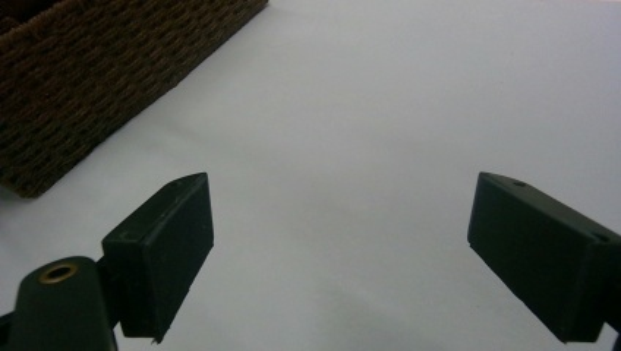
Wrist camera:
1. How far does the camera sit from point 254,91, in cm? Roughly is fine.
33 centimeters
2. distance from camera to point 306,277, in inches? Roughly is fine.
8 inches
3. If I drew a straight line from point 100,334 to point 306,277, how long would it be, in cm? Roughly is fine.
16 centimeters
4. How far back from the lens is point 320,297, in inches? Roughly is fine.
8 inches
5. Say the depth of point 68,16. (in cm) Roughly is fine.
28 centimeters
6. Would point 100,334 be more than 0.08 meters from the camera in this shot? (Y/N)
N
